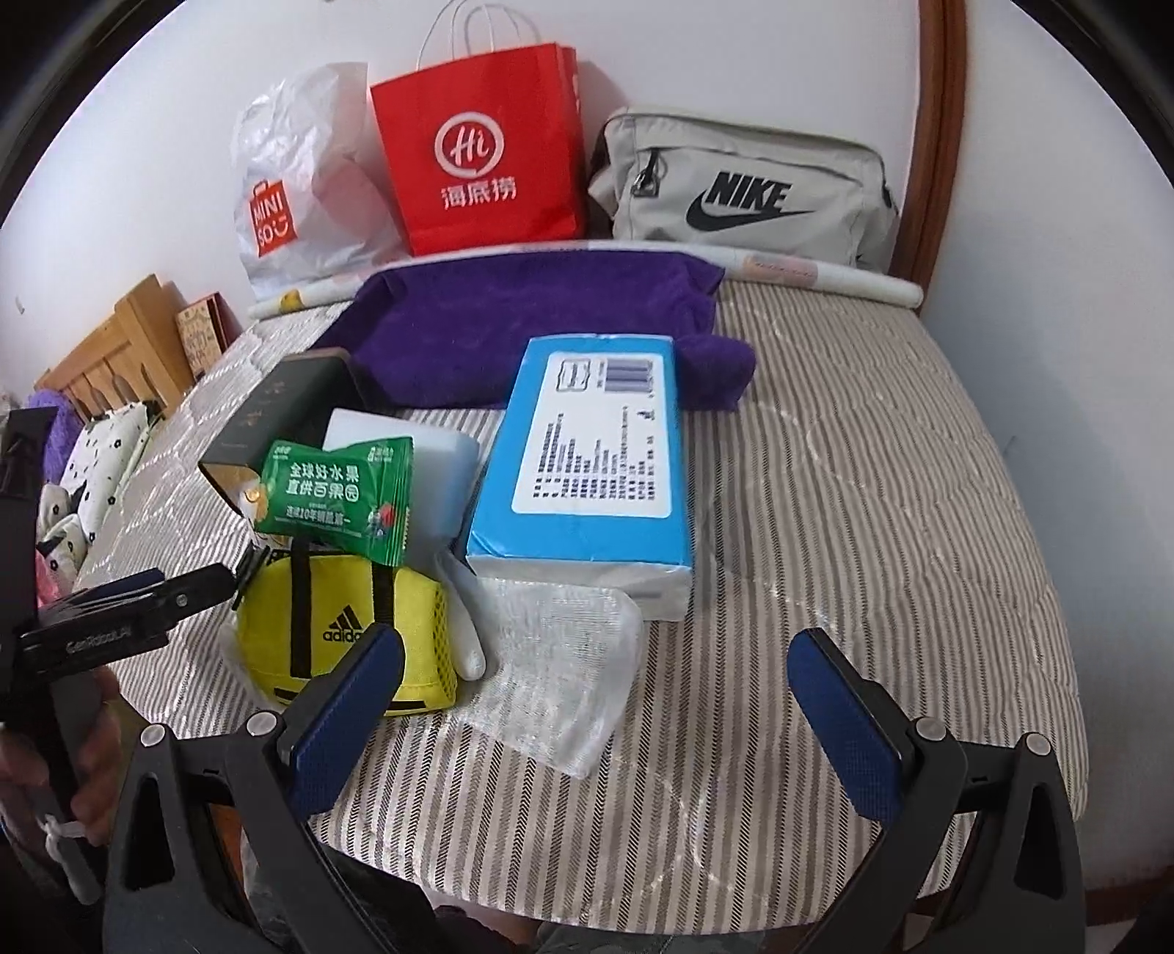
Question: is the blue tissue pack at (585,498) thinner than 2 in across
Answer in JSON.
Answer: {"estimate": false}

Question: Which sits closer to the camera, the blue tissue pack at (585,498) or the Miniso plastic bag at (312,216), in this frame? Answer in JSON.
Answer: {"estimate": "blue tissue pack"}

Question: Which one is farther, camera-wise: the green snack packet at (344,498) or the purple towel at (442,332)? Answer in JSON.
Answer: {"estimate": "purple towel"}

